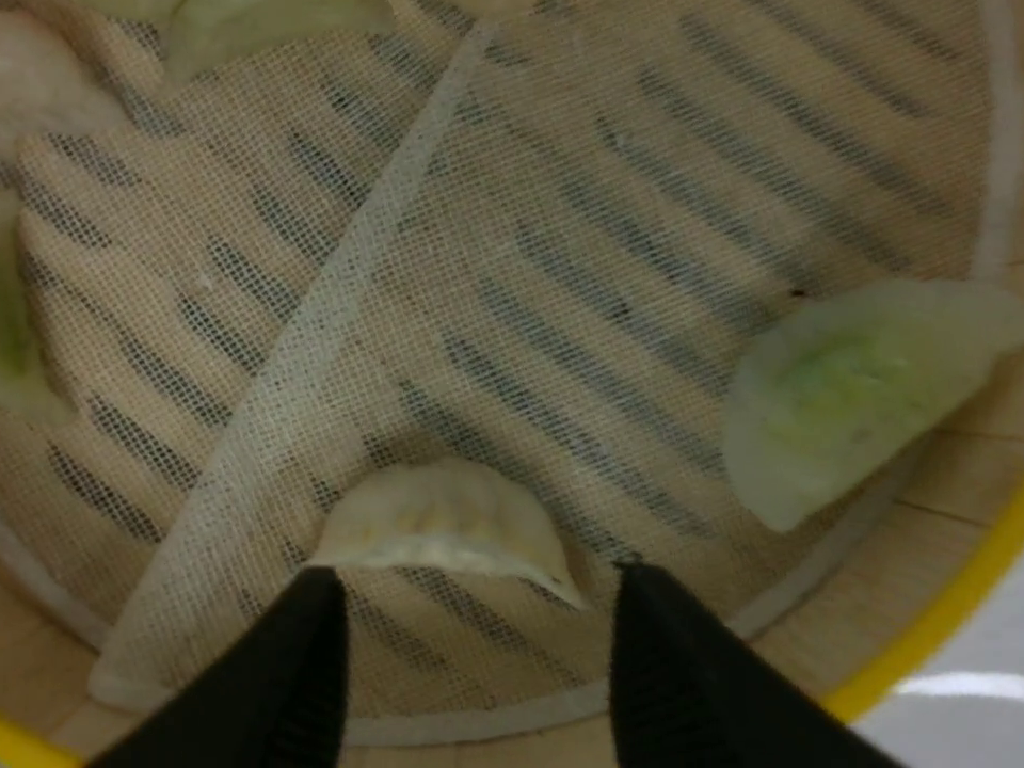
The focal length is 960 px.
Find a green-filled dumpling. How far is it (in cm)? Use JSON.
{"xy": [850, 395], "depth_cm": 17.6}
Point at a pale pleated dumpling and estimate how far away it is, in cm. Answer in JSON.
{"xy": [450, 518], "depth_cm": 18.2}
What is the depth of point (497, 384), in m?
0.189
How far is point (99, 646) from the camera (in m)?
0.177
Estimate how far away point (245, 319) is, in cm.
18.3
